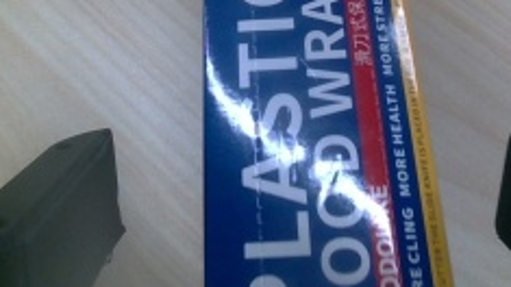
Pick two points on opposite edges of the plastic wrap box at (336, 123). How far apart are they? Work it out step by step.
Real span ≈ 5.4 cm
Edges: (205, 125), (426, 123)
Span in the image = √((426 - 205)² + (125 - 123)²) = 221 px
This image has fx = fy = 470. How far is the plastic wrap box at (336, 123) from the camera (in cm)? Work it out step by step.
Depth = focal length × real span / span in the image = 470 × 5.4 / 221 = 11.5 cm
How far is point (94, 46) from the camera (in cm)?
16.9
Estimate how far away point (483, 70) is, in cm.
16.7
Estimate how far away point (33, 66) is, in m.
0.167
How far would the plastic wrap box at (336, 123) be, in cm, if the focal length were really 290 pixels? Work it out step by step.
Depth = focal length × real span / span in the image = 290 × 5.4 / 221 = 7.1 cm
